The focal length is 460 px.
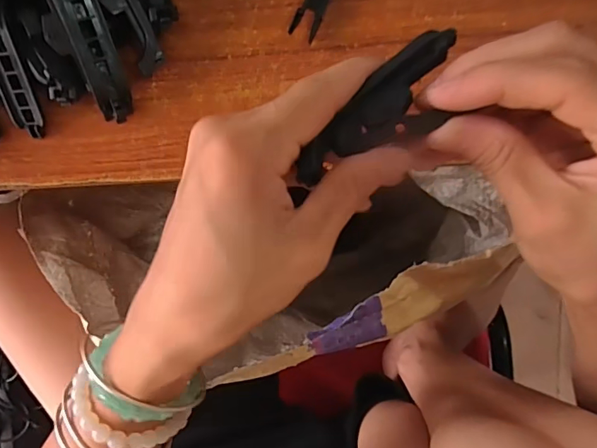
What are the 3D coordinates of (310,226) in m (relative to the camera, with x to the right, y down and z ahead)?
(0.004, 0.001, 0.164)

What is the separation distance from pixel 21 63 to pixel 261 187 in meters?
0.168

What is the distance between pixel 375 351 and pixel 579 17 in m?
0.327

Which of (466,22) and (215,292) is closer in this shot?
(215,292)

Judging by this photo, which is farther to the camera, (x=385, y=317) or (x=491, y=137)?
(x=385, y=317)

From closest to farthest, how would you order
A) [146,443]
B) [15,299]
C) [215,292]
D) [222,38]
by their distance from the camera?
[215,292] < [146,443] < [222,38] < [15,299]

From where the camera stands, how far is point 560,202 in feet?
0.552

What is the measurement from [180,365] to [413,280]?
172mm

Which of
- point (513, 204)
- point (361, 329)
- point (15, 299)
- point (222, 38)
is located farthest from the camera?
point (15, 299)

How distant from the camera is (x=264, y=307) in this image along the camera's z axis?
163 millimetres

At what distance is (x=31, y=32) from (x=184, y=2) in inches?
3.09

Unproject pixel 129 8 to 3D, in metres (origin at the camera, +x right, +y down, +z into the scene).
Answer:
(-0.085, -0.107, 0.228)

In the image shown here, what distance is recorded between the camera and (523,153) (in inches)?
6.74

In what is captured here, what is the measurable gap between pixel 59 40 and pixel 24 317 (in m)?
0.262

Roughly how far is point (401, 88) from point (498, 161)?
44 mm

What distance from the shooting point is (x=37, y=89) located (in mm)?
237

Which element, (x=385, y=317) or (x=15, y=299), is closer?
(x=385, y=317)

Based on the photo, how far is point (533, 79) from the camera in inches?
6.00

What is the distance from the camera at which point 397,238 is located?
0.512 metres

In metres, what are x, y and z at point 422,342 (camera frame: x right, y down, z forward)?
(0.102, 0.100, 0.391)

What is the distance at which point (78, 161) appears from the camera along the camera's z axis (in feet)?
0.836

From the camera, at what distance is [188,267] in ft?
0.506

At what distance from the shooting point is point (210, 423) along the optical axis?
380 mm
